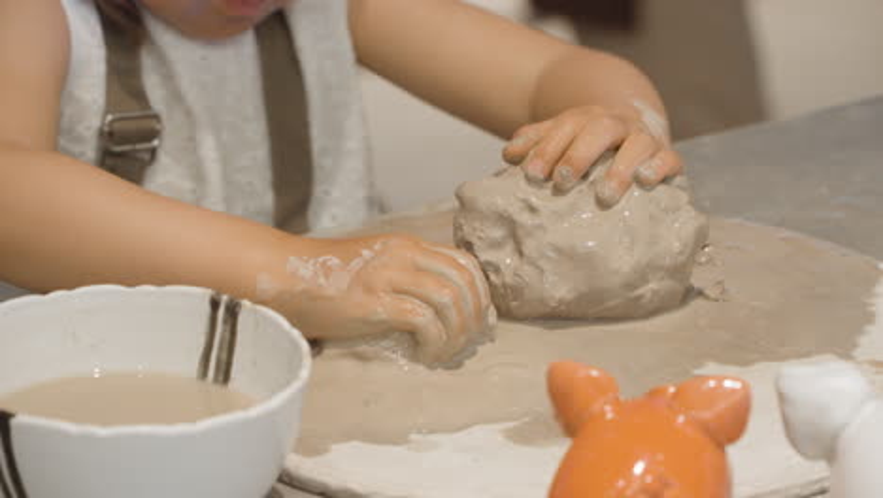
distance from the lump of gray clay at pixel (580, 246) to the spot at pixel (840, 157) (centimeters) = 36.7
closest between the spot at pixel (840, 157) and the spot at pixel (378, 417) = spot at pixel (378, 417)
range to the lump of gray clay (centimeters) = 101.3
